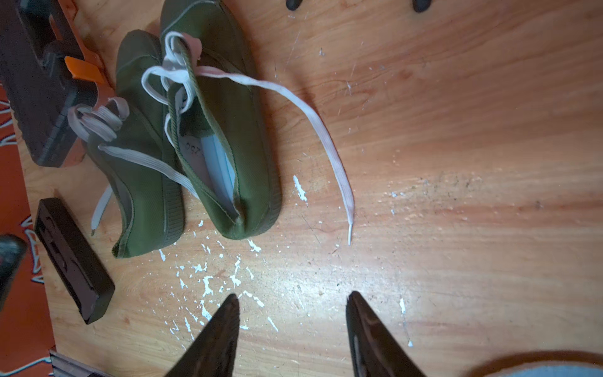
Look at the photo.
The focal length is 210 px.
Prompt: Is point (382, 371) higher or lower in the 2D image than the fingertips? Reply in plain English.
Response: Point (382, 371) is lower in the 2D image.

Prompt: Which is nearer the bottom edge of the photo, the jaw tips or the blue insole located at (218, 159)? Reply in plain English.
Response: The jaw tips are closer to the bottom edge than the blue insole located at (218, 159).

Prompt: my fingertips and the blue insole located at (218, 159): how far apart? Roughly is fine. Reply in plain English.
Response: The fingertips are 7 in from the blue insole located at (218, 159).

